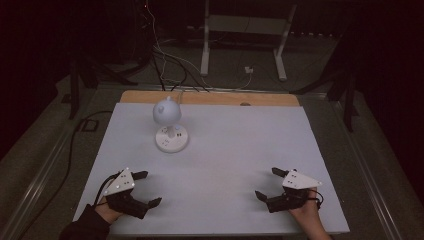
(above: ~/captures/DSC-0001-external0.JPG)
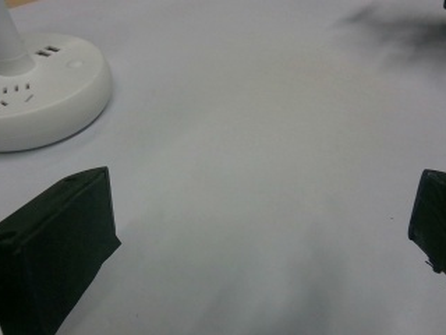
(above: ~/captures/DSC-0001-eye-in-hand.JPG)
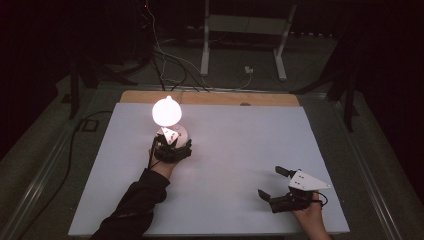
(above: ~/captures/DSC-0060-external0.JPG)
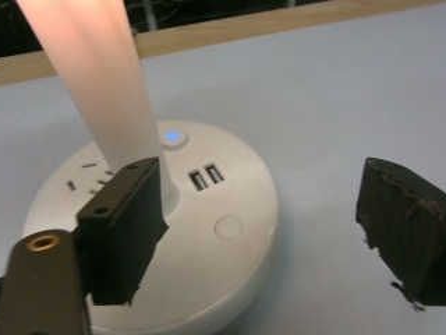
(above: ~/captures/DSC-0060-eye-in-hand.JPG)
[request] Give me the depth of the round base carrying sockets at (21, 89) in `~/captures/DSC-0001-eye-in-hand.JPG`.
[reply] 19.6 centimetres.
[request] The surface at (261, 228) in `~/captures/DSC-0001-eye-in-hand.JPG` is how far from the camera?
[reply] 16.7 centimetres.
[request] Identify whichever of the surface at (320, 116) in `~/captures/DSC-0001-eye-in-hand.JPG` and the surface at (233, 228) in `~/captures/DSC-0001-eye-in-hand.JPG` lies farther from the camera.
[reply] The surface at (320, 116) in `~/captures/DSC-0001-eye-in-hand.JPG`.
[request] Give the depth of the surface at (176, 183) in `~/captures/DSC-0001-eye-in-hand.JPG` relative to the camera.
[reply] 18.6 centimetres.
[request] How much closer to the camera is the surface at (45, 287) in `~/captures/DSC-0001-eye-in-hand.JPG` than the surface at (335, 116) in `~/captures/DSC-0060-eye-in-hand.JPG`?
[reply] 15.7 centimetres.
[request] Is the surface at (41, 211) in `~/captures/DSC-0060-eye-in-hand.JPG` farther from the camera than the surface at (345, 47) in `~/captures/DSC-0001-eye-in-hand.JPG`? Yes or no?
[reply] No.
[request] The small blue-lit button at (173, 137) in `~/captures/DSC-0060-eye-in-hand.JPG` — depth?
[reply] 16.7 centimetres.
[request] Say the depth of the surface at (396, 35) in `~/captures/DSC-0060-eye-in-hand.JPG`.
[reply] 29.8 centimetres.
